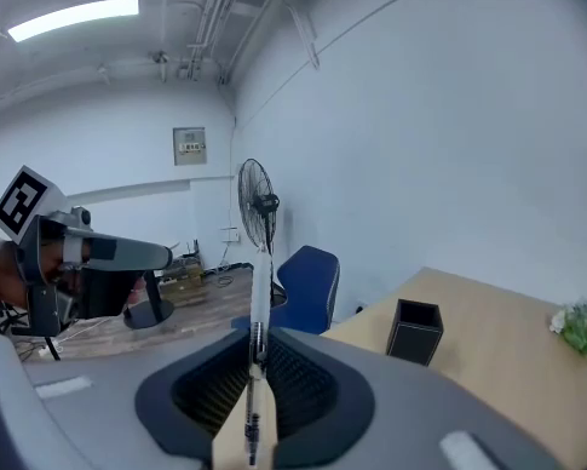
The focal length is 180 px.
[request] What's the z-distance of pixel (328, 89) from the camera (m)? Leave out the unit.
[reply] 1.079
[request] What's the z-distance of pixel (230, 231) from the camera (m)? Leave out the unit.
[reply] 2.726
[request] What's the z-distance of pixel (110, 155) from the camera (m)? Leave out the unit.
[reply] 1.572
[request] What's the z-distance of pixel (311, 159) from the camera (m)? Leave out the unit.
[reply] 1.366
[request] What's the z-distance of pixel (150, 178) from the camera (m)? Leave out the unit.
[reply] 1.947
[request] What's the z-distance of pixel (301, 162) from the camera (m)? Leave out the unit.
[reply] 1.464
